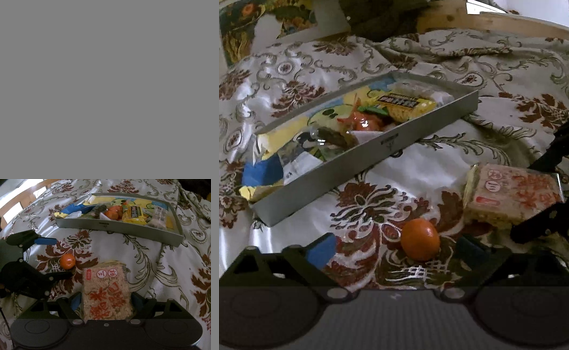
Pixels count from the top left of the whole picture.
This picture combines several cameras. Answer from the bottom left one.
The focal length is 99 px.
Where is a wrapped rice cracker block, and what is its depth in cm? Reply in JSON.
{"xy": [106, 294], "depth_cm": 12.7}
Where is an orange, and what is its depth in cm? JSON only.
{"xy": [67, 263], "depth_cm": 18.8}
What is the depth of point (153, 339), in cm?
3.7
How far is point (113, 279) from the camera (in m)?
0.140
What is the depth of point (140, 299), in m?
0.102
